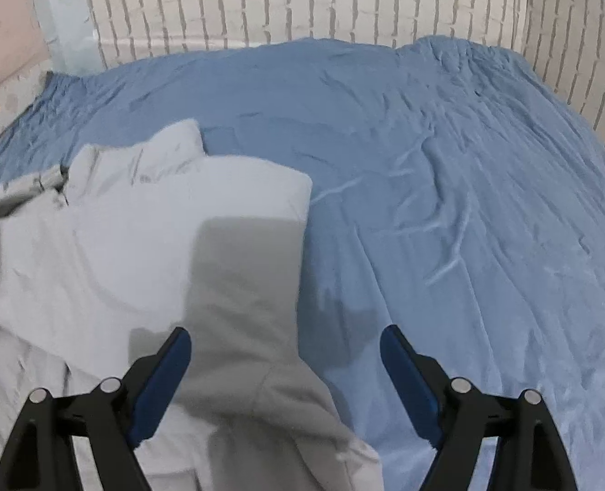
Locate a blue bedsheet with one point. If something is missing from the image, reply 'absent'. (x=444, y=180)
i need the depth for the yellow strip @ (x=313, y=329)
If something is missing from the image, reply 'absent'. absent
